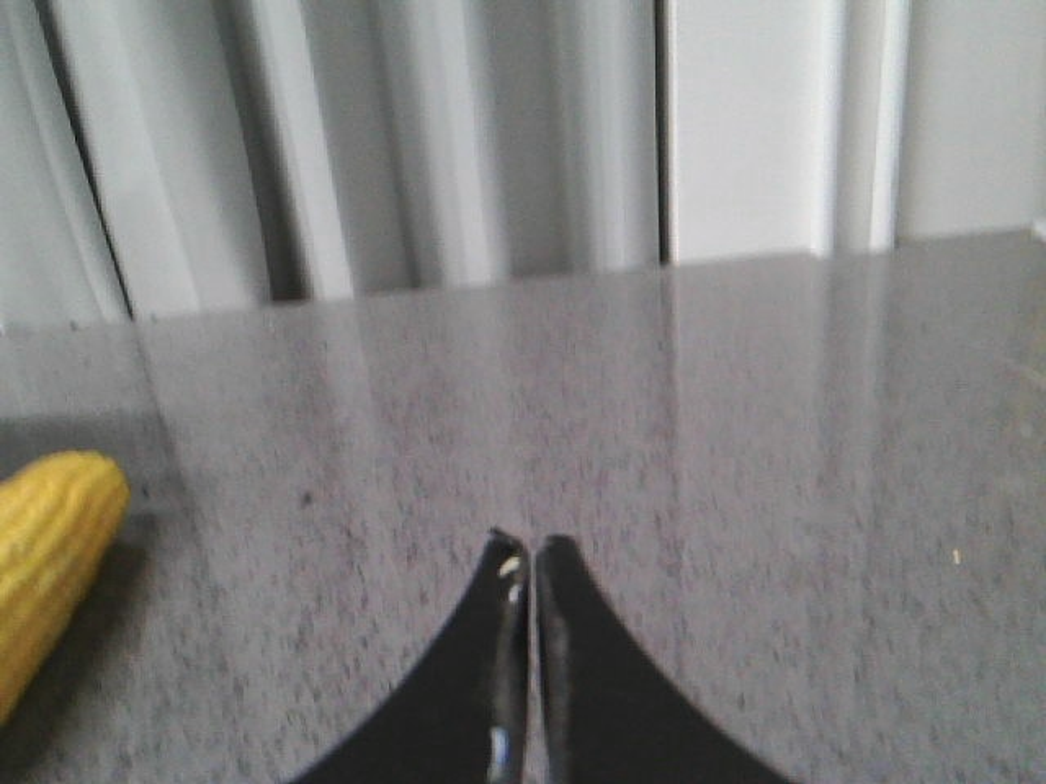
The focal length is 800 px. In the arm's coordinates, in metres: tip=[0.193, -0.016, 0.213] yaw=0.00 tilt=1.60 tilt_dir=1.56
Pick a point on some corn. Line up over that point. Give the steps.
Corn: pixel (48, 564)
Going straight down, the gripper lands: below the picture
Gap right in the picture ≈ -0.159 m
Gap up in the picture ≈ 0.128 m
Picture right, in the arm's axes = (cos(yaw), sin(yaw)) = (cos(0.00), sin(0.00)) = (1.000, 0.000)
Picture up, in the arm's axes = (-sin(yaw), cos(yaw)) = (0.000, 1.000)
Move = gap right · picture right + gap up · picture up = -0.159 · (1.000, 0.000) + 0.128 · (0.000, 1.000) = (-0.159, 0.128) m
Goal = tip + move = (0.193, -0.016) + (-0.159, 0.128) = (0.034, 0.112) m
Length of the move = √((-0.159)² + 0.128²) = 0.204 m
Lined up before the move (within 0.02 m)? 0.204 ≥ 0.02, so no
